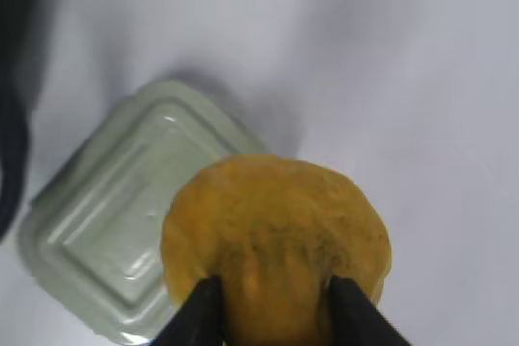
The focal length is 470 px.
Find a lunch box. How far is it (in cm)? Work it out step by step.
Location: (115, 231)
Edge pixels: (63, 304), (225, 112)
Span in the image = sqrt((225 - 63)^2 + (304 - 112)^2) = 251 px
Actual span: about 14.2 cm
Depth = focal length * actual span / span in the image = 470 * 14.2 / 251 = 26.6 cm
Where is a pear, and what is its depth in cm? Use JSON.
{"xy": [276, 231], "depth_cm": 12.0}
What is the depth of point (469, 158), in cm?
33.7
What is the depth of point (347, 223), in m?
0.134
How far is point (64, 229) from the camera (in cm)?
26.1
